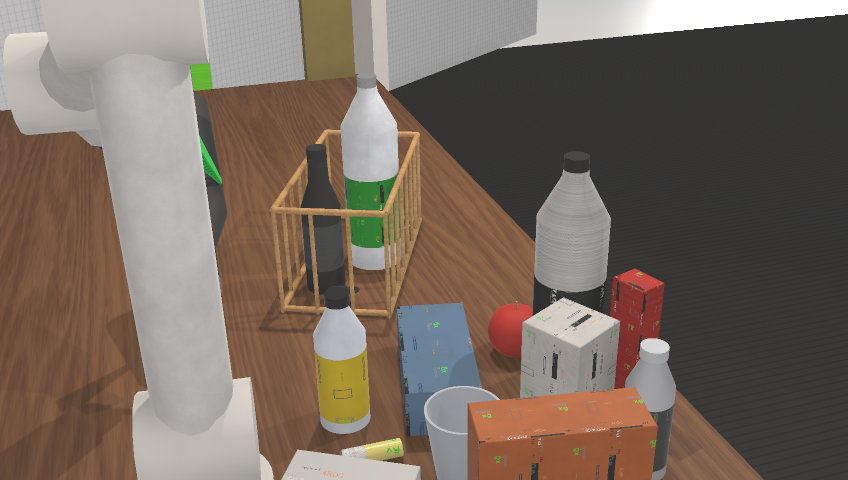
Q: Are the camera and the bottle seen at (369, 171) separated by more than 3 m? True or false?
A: false
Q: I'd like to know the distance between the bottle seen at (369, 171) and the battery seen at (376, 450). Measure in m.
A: 0.50 m
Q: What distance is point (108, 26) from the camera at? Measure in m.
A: 0.69 m
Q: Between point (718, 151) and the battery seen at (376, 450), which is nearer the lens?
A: the battery seen at (376, 450)
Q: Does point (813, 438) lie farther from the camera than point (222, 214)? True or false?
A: true
